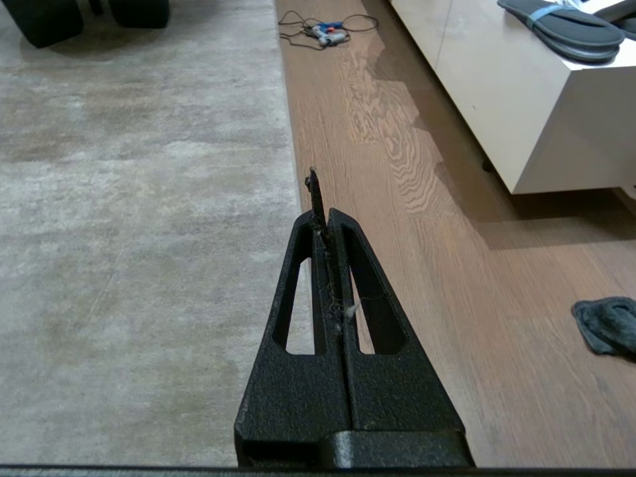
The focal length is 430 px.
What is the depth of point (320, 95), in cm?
143.9
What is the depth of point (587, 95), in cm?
77.0
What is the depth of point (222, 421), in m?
0.736
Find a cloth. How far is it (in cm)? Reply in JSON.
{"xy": [620, 330], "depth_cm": 78.2}
